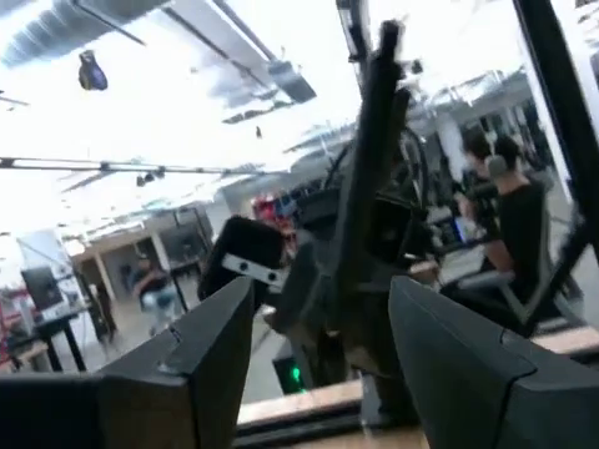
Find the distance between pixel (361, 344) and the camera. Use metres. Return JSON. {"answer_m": 0.20}
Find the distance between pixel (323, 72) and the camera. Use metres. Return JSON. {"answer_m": 4.86}
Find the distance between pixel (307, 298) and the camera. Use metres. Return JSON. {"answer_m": 0.21}
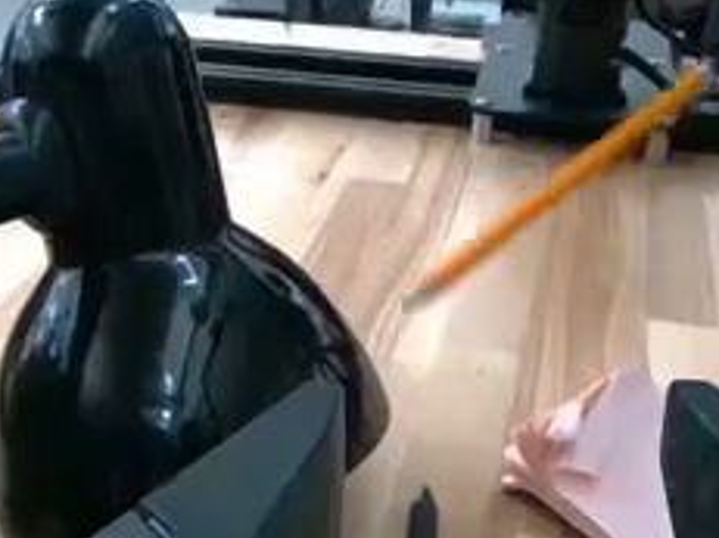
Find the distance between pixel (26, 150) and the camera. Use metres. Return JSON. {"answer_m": 0.28}
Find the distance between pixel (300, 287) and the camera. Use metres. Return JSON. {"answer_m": 0.32}
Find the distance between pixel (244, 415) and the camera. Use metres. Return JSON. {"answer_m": 0.30}
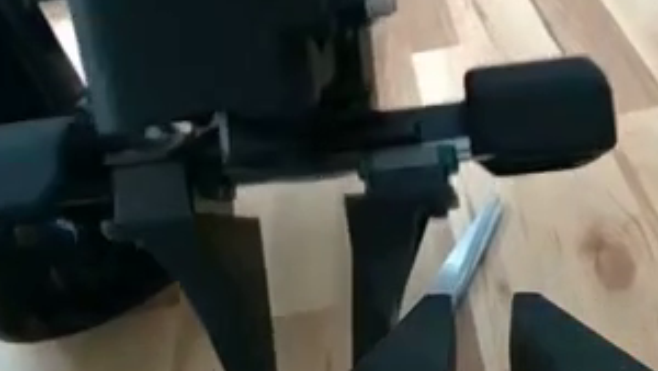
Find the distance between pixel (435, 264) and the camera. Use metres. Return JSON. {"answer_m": 0.33}
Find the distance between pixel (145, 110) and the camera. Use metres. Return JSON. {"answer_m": 0.16}
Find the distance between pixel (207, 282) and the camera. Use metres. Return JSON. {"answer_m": 0.20}
